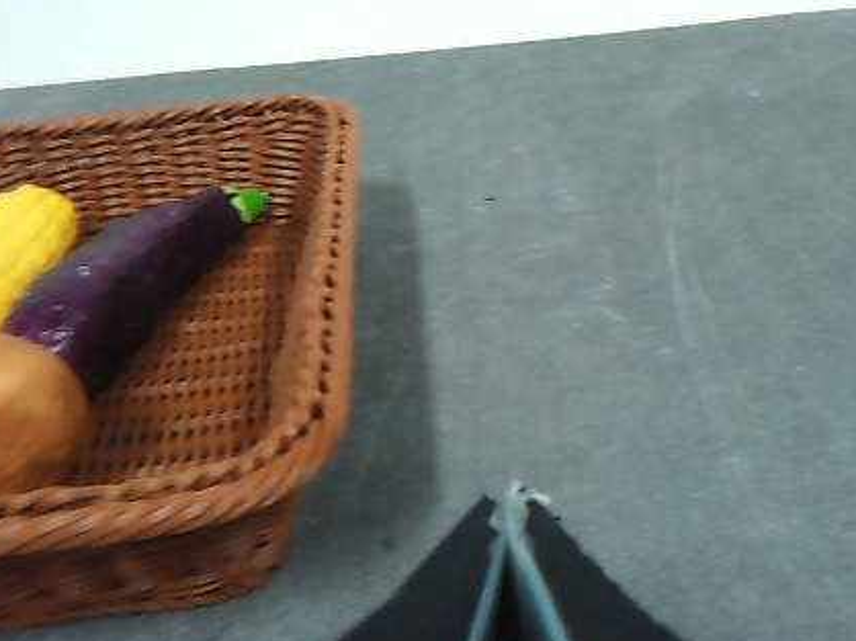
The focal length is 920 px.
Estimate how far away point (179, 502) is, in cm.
21.7
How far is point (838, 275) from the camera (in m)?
0.407
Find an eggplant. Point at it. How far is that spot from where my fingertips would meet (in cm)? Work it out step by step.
Where the fingertips would meet: at (517, 515), depth ~ 13.4 cm
Eggplant: at (130, 279), depth ~ 33.8 cm
Ahead = object depth - fingertip depth = 33.8 - 13.4 = 20.4 cm
Right of the fingertips ~ -14.1 cm
Down from the fingertips ~ -4.7 cm
Distance = sqrt(ahead**2 + right**2 + down**2) = sqrt(20.4**2 + (-14.1)**2 + (-4.7)**2) = 25.2 cm
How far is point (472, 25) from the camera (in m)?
0.709
